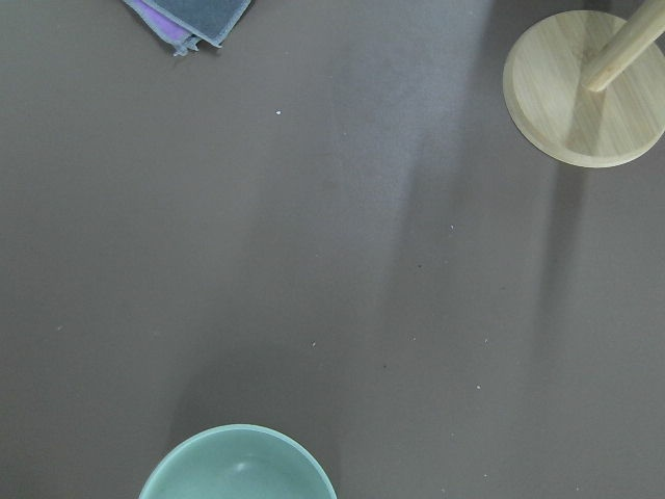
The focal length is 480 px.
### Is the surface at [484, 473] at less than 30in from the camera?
Yes

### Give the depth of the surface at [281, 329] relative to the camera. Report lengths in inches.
The surface at [281, 329] appears at a camera distance of 15.2in.

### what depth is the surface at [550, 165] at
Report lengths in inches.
Looking through the camera, the surface at [550, 165] is about 16.4in away.

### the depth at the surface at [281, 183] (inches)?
Measured from the camera, the surface at [281, 183] is 16.2in away.

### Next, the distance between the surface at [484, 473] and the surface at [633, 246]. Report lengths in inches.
In the real scene, the surface at [484, 473] and the surface at [633, 246] are separated by 8.8in, point to point.

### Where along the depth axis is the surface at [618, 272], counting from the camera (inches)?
The depth at the surface at [618, 272] is 15.6in.

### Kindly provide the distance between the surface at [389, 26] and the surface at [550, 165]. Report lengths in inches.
The vector from the surface at [389, 26] to the surface at [550, 165] has a length of 7.6in.

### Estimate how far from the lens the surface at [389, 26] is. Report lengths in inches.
Looking through the camera, the surface at [389, 26] is about 17.6in away.

